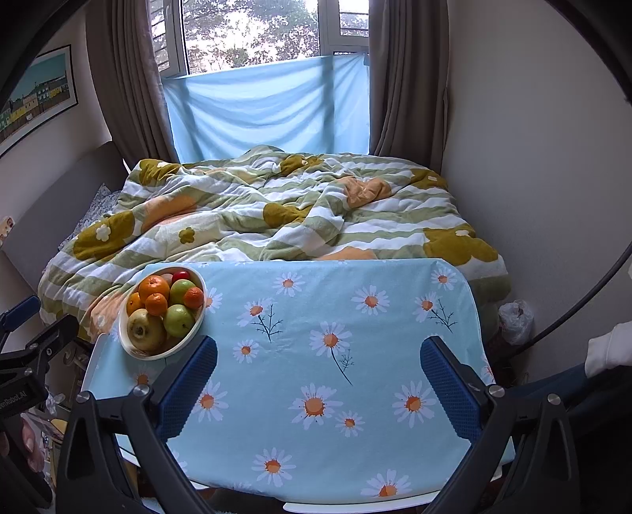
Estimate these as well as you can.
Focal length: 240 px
[INFO] 3D distance between the spot at [346, 354] and the table @ [395, 328]: 89 millimetres.
[INFO] d_depth(the white bag @ [516, 320], the table @ [395, 328]): 240 millimetres.
[INFO] farther from viewpoint the spot at [290, 174] vs the spot at [138, 372]: The spot at [290, 174].
[INFO] the spot at [280, 173] range from camera: 1112 millimetres.
[INFO] camera distance the spot at [234, 363] minus the spot at [478, 397]: 266 millimetres.
[INFO] camera-to-spot at [450, 434] distance: 233 millimetres.
[INFO] point-to-point distance the spot at [290, 174]–the white bag @ [516, 320]: 1137 millimetres.
